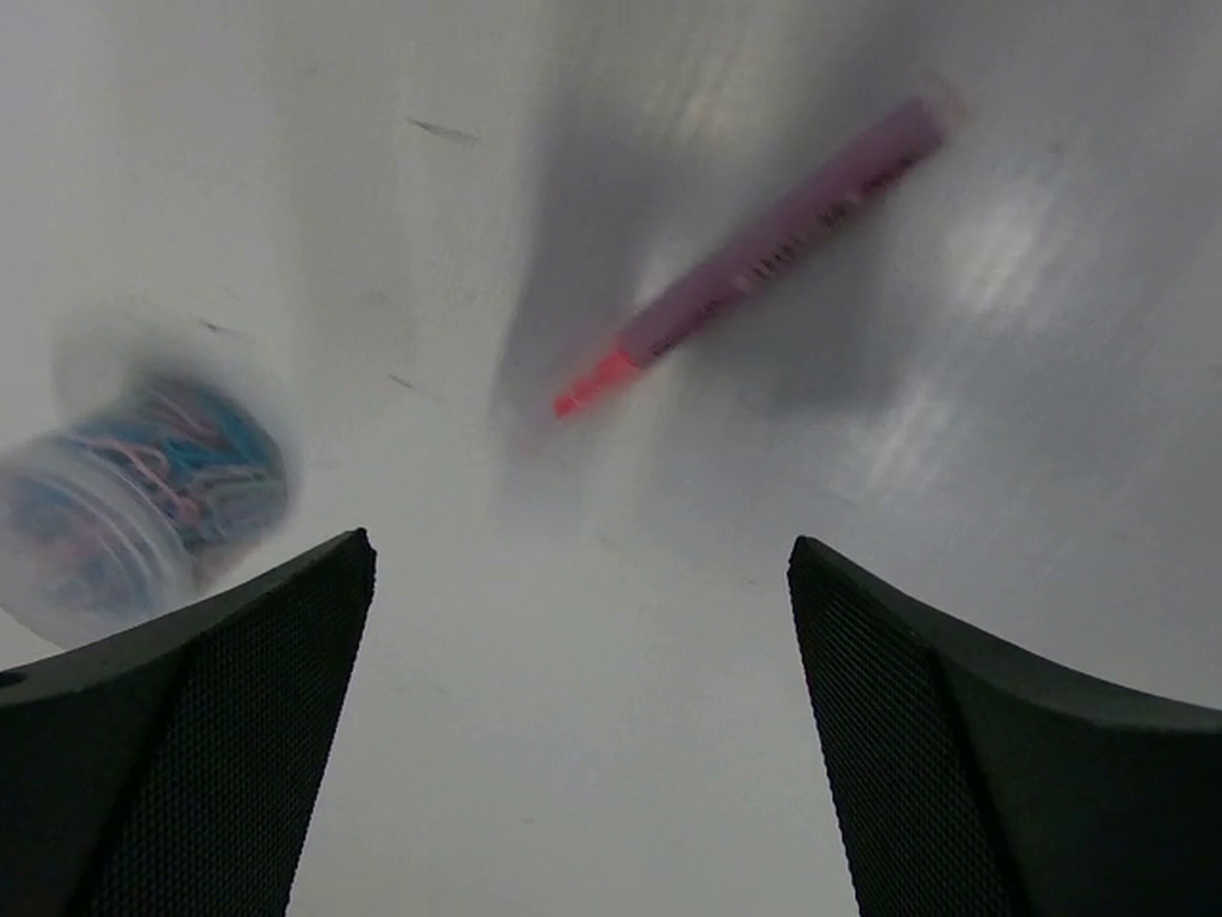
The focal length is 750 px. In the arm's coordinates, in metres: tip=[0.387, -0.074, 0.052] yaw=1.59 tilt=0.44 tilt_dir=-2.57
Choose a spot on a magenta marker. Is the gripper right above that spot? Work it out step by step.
Magenta marker: at (871, 163)
Where the gripper would land: (627, 453)
Offset right in the image ≈ 0.046 m
Offset up in the image ≈ 0.069 m
Image right, in the arm's axes = (cos(yaw), sin(yaw)) = (cos(1.59), sin(1.59)) = (-0.019, 1.000)
Image up, in the arm's axes = (-sin(yaw), cos(yaw)) = (-1.000, -0.019)
Move = offset right · image right + offset up · image up = 0.046 · (-0.019, 1.000) + 0.069 · (-1.000, -0.019) = (-0.070, 0.045) m
New position = tip + move = (0.387, -0.074) + (-0.070, 0.045) = (0.317, -0.029) m
Distance to move = √((-0.070)² + 0.045²) = 0.083 m
Lined up (within 0.02 m)? 0.083 ≥ 0.02, so no
